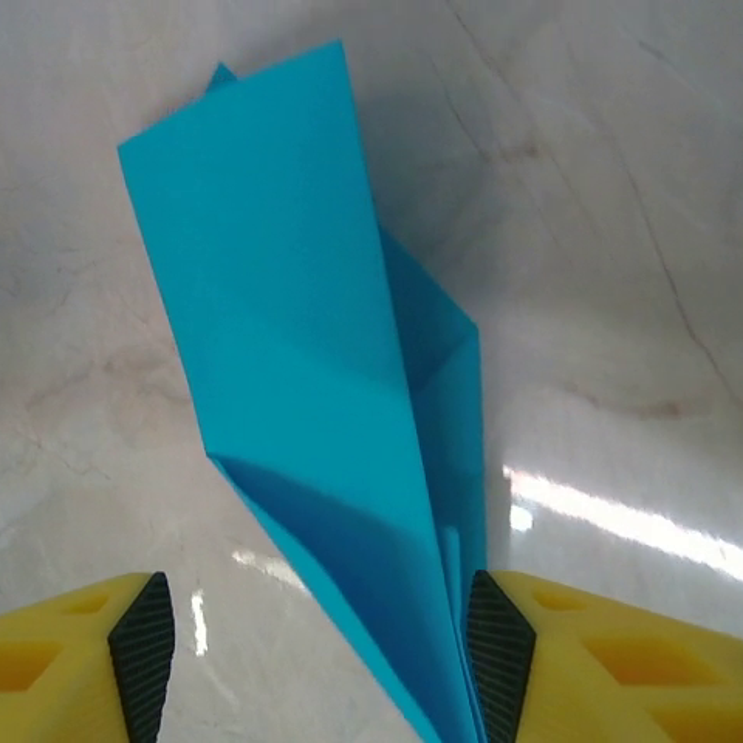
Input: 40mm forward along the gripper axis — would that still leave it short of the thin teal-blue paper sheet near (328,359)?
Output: Yes
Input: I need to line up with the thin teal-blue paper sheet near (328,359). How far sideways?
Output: 2mm right
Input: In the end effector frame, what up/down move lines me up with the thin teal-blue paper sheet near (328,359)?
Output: 17mm up
